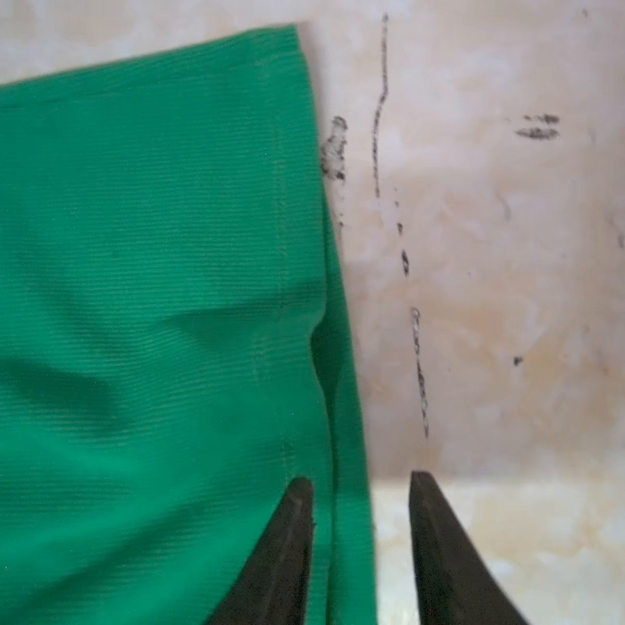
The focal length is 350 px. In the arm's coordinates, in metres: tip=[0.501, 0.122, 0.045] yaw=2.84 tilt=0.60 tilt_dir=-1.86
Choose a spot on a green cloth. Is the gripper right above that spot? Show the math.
Green cloth: at (105, 365)
Spot straight below the gripper: (357, 473)
Error right in the image ≈ -0.084 m
Error up in the image ≈ 0.035 m
Image right, in the arm's axes = (cos(yaw), sin(yaw)) = (cos(2.84), sin(2.84)) = (-0.955, 0.297)
Image up, in the arm's axes = (-sin(yaw), cos(yaw)) = (-0.297, -0.955)
Move = error right · image right + error up · image up = -0.084 · (-0.955, 0.297) + 0.035 · (-0.297, -0.955) = (0.070, -0.058) m
Target = tip + move = (0.501, 0.122) + (0.070, -0.058) = (0.571, 0.064) m
Distance to move = √(0.070² + (-0.058)²) = 0.091 m
Lined up (within 0.02 m)? 0.091 ≥ 0.02, so no
